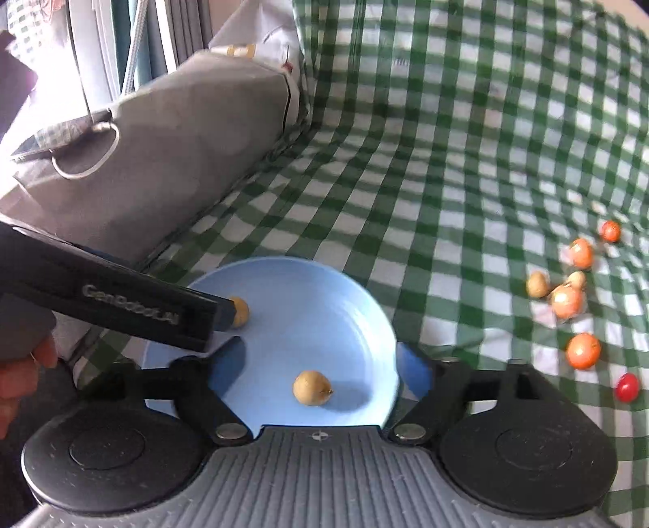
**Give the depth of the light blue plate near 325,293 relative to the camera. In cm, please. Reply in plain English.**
I'd estimate 26.5 cm.

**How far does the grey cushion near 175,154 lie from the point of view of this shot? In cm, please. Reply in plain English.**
Estimated at 28.9 cm.

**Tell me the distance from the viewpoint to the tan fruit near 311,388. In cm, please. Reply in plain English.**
19.7 cm or so.

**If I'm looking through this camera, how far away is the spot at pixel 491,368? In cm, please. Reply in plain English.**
I'd estimate 22.2 cm.

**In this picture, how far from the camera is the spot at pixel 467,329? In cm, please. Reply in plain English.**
25.1 cm, roughly.

